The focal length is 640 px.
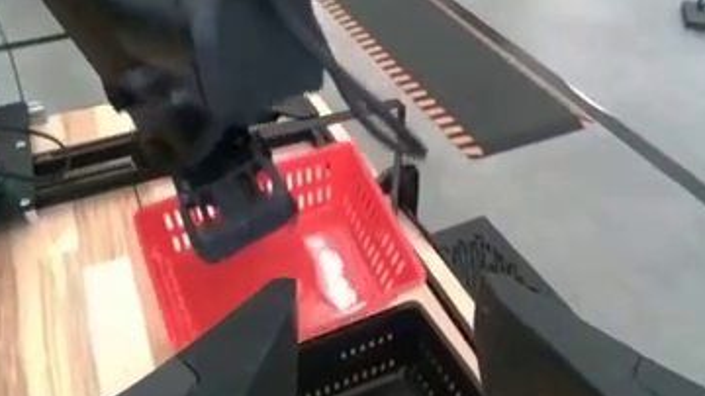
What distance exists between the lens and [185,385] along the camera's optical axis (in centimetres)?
6.5

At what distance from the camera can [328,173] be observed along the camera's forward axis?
468mm

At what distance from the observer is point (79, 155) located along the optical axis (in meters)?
0.706

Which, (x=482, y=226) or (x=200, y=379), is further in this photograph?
(x=482, y=226)

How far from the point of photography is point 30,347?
0.523 meters

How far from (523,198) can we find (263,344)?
197.0 centimetres

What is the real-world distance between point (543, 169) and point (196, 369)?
6.937ft

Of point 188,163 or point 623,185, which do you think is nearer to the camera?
point 188,163

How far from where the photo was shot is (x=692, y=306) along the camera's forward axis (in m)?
1.641

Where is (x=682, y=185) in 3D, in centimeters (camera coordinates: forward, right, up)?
(202.1, 103.8, 4.0)

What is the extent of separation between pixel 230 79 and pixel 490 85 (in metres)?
2.343

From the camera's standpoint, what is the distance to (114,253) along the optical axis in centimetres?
60.7

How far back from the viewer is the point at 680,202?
1.956 metres

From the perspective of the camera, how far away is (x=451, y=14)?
2.953m

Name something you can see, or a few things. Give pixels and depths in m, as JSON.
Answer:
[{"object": "black basket", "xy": [376, 389], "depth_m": 0.437}]

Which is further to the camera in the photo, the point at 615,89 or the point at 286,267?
the point at 615,89

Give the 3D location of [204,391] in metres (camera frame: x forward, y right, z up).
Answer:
(0.064, -0.015, -0.020)

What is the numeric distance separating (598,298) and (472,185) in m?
0.534
